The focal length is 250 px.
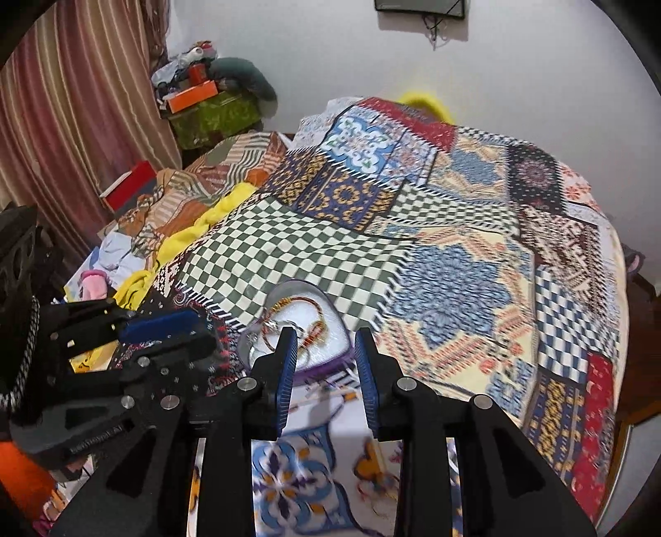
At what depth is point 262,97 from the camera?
4.189ft

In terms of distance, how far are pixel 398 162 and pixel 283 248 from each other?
27.7 centimetres

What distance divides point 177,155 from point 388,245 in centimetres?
170.4

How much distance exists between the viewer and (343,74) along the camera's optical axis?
1019mm

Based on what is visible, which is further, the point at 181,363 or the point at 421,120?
the point at 421,120

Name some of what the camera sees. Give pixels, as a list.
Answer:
- curtain (74, 124)

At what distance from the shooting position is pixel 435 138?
0.490m

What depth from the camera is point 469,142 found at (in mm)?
493

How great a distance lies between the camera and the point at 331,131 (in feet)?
1.437

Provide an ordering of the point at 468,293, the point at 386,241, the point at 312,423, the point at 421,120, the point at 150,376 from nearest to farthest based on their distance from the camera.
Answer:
the point at 150,376 → the point at 312,423 → the point at 468,293 → the point at 386,241 → the point at 421,120

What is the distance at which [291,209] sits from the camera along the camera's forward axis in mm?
382

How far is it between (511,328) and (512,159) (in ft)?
1.625

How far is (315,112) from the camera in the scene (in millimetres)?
1279

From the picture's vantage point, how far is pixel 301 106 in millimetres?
1290

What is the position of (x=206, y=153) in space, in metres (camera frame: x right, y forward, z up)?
(-0.502, 0.947, 0.523)

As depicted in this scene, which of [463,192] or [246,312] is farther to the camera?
[463,192]

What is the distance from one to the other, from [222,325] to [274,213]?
0.188 metres

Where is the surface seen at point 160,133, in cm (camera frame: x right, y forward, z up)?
(-105.6, 123.6, 91.2)
